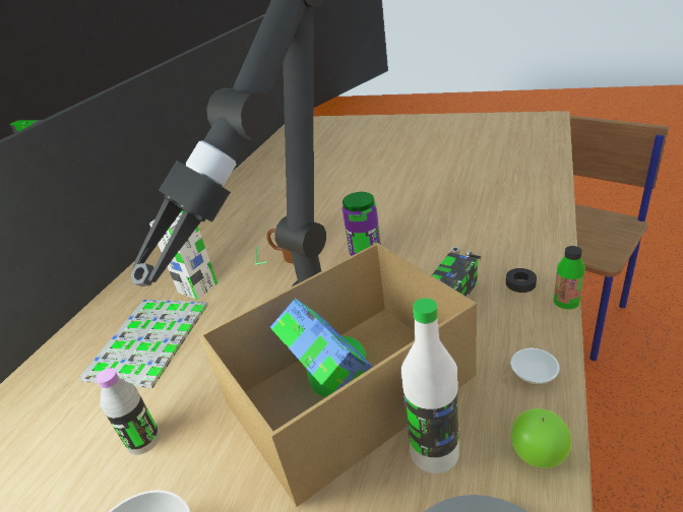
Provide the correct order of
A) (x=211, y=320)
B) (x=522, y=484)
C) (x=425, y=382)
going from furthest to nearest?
(x=211, y=320) > (x=522, y=484) > (x=425, y=382)

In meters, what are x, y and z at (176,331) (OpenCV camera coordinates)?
(-0.361, 0.166, 1.118)

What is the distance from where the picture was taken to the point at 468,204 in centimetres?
140.9

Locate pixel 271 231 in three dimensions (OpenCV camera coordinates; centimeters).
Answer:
(-17.5, -6.3, 128.4)

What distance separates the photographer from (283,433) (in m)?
0.672

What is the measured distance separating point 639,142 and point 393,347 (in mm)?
1487

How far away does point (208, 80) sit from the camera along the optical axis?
1.666 metres

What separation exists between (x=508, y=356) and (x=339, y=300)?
0.334 metres

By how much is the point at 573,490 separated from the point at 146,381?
2.537 ft

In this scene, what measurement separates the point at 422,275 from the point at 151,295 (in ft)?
2.340

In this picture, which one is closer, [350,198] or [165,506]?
[165,506]

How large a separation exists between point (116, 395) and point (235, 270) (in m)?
0.532

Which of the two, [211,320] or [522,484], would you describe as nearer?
[522,484]

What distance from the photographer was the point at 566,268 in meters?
0.970

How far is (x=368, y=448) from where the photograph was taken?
2.637 feet

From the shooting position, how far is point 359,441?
30.76 inches

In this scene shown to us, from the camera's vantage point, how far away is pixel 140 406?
845 mm

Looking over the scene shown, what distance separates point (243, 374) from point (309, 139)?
458 millimetres

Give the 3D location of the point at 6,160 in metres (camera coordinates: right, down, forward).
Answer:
(-0.687, -0.197, 1.053)

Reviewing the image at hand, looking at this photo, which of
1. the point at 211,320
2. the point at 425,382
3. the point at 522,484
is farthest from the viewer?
the point at 211,320

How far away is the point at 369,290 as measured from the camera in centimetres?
103.8

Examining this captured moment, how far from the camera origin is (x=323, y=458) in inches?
29.38

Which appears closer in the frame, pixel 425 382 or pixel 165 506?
pixel 425 382
